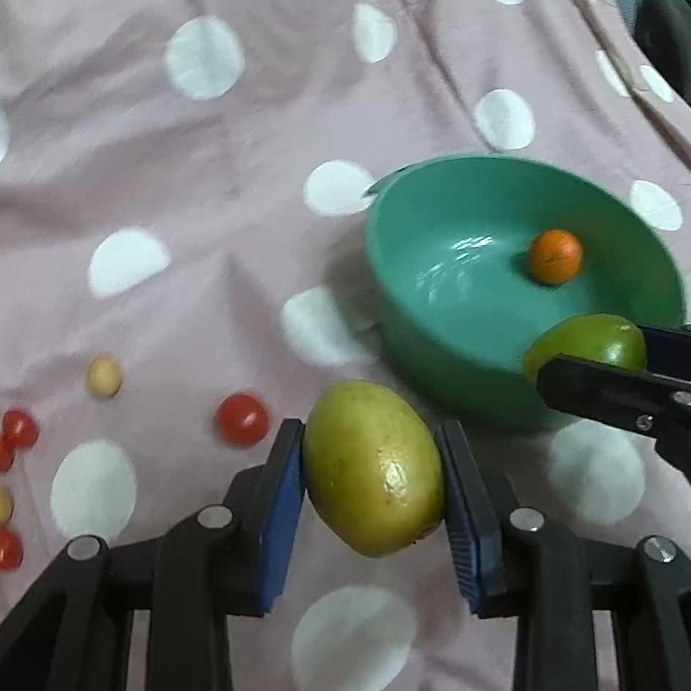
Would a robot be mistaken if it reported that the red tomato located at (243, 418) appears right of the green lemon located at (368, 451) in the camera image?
Yes

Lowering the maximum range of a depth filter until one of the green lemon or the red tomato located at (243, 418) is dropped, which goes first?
The red tomato

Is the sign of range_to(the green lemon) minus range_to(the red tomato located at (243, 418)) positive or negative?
Negative

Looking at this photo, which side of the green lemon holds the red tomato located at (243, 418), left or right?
Left

